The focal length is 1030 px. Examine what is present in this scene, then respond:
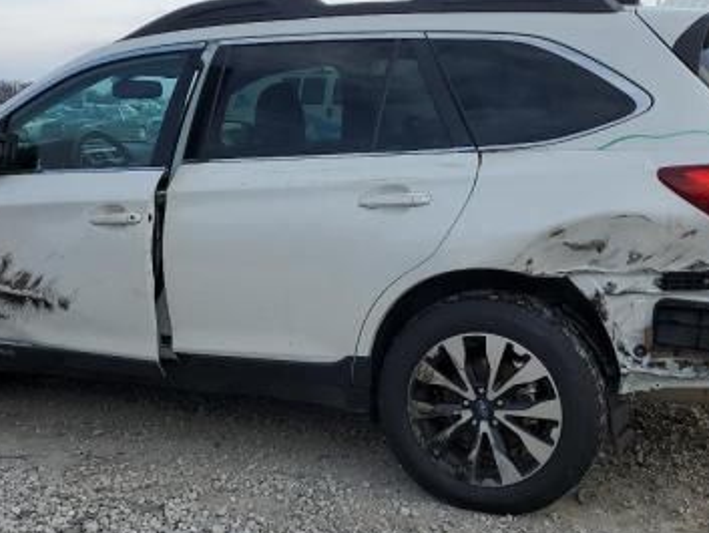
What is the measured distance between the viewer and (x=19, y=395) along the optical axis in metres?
5.42

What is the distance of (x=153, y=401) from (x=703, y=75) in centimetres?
304

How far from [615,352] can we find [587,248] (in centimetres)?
39

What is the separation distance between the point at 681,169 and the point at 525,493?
4.19 ft

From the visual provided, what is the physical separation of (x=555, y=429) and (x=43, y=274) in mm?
2303

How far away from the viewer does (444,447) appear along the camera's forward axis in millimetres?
3917

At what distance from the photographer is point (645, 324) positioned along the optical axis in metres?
3.59

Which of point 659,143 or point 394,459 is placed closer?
point 659,143

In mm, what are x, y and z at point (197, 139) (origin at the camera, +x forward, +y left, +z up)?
(4292, 647, 520)

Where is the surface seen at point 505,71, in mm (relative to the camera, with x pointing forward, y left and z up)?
(3857, -549, 709)

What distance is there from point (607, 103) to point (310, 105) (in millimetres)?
1157

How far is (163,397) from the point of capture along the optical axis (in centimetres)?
529

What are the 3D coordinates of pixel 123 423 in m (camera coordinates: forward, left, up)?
(4.97, 1.12, -0.76)

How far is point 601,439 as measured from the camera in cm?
370

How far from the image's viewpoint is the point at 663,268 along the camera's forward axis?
3535 mm

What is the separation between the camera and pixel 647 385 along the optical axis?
3650 mm

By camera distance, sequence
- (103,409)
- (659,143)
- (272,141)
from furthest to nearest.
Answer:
(103,409) > (272,141) > (659,143)

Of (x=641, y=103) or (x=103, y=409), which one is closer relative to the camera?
(x=641, y=103)

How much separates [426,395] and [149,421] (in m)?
1.69

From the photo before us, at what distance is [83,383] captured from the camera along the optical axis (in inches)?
217

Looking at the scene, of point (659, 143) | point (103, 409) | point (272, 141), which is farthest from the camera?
point (103, 409)

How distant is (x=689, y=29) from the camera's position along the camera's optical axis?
3.73 meters

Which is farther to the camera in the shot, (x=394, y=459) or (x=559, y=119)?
(x=394, y=459)
